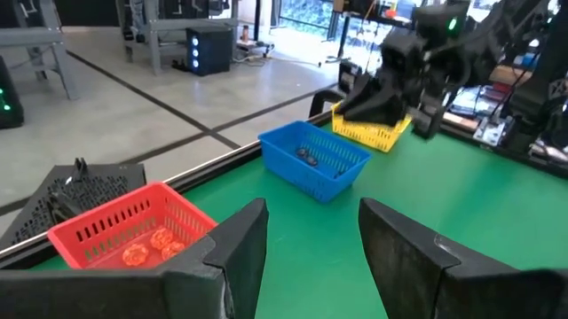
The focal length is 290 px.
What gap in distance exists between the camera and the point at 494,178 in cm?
54.9

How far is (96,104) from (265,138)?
2377 mm

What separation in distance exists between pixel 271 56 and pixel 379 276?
13.871ft

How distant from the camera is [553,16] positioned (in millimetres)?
496

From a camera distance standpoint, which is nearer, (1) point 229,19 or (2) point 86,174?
(2) point 86,174

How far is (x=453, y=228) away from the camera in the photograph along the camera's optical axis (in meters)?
0.425

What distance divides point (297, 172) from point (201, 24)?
126.86 inches

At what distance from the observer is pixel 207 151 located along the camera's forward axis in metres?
1.883

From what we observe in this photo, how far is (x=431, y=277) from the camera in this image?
0.060 meters

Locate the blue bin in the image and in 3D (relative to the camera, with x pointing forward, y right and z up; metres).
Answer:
(317, 159), at (0.543, 0.057, 0.005)

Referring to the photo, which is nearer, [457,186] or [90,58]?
[457,186]

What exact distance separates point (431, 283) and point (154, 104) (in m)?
2.636

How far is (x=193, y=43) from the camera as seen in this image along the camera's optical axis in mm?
2963

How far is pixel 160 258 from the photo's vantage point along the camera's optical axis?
30.5 cm

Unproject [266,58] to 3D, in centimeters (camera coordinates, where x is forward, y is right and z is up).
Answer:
(388.1, -27.6, 141.4)

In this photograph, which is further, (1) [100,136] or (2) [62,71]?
(2) [62,71]

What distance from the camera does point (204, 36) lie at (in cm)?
293.7

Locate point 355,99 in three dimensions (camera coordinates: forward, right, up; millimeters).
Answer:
(391, 93, 86)
